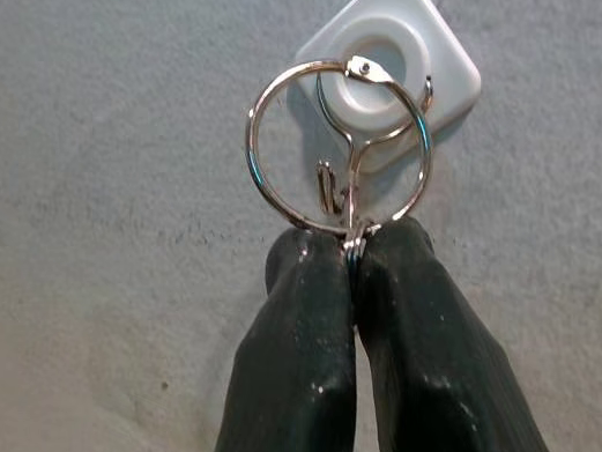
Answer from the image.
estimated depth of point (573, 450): 0.115 m.
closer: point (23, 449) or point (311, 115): Point (311, 115).
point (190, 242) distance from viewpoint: 0.164 m.
